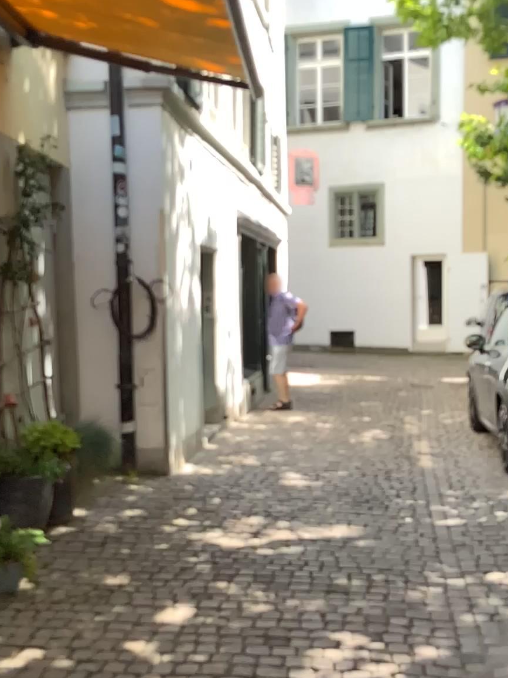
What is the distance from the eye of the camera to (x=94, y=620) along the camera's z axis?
12.8 ft

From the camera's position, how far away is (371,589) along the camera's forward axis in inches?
170

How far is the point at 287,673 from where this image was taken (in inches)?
132

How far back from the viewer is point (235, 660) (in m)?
3.47
